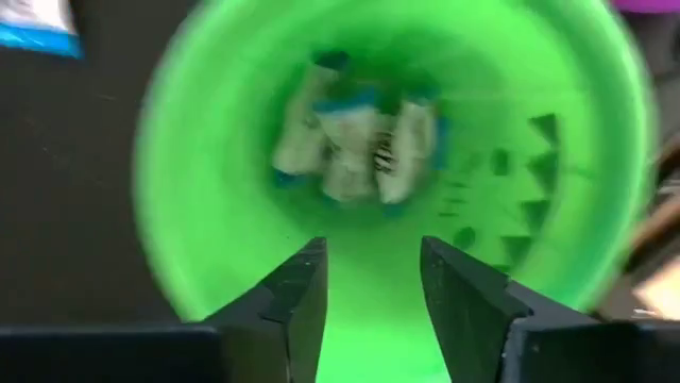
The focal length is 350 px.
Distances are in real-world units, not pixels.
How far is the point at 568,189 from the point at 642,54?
0.538 ft

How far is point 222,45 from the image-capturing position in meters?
0.102

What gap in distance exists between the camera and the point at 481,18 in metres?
0.131

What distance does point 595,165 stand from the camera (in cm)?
13.2

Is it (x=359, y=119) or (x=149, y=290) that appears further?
(x=149, y=290)

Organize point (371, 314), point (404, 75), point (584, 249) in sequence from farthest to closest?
point (404, 75), point (371, 314), point (584, 249)

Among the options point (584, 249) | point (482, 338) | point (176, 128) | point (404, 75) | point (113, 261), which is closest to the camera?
point (482, 338)

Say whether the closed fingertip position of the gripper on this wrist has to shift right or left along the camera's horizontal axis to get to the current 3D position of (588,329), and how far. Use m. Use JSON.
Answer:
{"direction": "right", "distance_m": 0.019}

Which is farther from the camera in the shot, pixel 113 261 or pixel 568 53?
pixel 113 261

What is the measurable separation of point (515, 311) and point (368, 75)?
0.506 feet

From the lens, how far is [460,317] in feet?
0.251

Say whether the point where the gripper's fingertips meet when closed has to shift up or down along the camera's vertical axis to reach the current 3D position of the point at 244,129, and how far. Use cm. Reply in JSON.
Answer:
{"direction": "up", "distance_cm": 4.6}

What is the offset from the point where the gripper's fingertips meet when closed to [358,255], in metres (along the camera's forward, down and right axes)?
(0.095, 0.019, -0.004)

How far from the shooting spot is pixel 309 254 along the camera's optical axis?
88 mm

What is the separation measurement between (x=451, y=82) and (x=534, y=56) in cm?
5.1

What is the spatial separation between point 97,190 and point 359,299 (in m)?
0.197

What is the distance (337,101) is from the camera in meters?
0.191

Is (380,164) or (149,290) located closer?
(380,164)

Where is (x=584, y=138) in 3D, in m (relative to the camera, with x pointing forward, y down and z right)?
(0.135, -0.021, 0.094)

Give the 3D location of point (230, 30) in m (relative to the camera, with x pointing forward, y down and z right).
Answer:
(0.099, -0.047, -0.034)

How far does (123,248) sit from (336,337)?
0.624 feet

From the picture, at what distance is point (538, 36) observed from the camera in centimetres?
12.4

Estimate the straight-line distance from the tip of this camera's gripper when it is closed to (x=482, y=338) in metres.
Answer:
0.046

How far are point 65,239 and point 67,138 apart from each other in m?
0.076

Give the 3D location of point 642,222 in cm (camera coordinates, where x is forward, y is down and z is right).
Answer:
(27.5, 2.5, 23.8)

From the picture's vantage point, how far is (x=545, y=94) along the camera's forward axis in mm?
144

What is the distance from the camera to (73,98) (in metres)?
0.215
